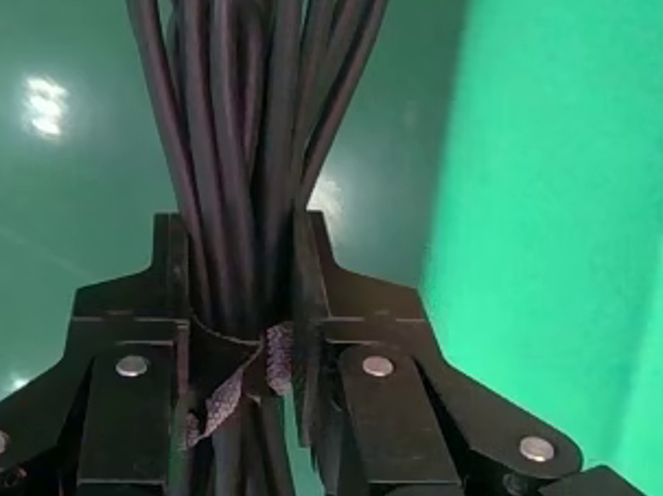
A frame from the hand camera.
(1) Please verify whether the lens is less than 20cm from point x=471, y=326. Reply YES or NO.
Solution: NO
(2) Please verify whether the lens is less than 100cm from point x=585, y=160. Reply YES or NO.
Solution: YES
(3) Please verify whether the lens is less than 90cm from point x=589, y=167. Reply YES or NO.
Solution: YES
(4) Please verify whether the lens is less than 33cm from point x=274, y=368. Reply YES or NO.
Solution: YES
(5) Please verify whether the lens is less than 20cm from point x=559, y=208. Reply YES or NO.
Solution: NO
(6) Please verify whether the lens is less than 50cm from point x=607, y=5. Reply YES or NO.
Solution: YES
